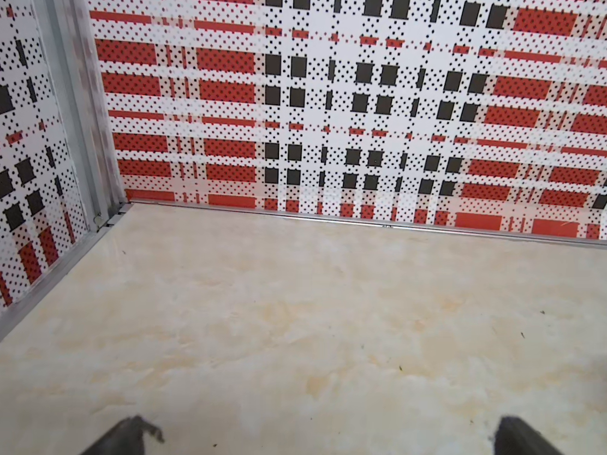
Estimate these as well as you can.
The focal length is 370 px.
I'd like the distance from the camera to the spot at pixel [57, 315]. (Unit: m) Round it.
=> The spot at pixel [57, 315] sits about 0.35 m away.
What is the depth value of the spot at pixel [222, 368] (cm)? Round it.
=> Approximately 30 cm.
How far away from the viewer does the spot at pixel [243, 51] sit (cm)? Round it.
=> Depth: 45 cm.
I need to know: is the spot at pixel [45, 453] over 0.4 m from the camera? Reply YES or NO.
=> NO.
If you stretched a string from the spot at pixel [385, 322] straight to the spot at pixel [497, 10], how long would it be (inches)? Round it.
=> Somewhere around 14 in.
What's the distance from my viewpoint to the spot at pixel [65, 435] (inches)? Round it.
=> It's about 10 in away.
